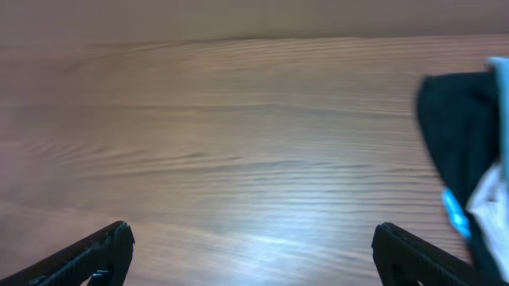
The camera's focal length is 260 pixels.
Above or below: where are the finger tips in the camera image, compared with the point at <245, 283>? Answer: The finger tips appear above the point at <245, 283> in the camera image.
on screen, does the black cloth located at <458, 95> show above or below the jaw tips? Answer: In the photo, the black cloth located at <458, 95> is above the jaw tips.
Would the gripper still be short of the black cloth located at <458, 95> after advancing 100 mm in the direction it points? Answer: yes
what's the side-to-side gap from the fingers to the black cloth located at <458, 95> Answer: It comes to 0.313 m right.
